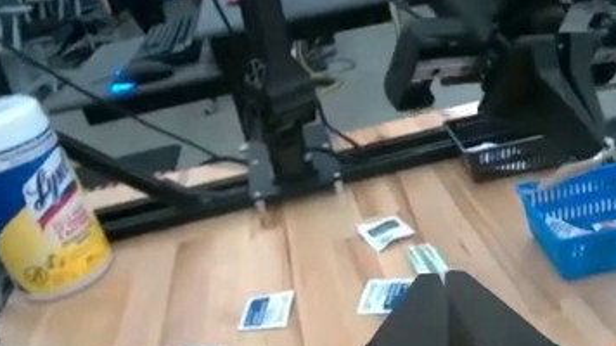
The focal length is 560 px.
camera depth of the spot at (376, 227): 654 millimetres
measured distance the spot at (281, 222) to the spot at (151, 102): 600 millimetres
est. distance the spot at (165, 293) to the spot at (376, 227): 246 millimetres
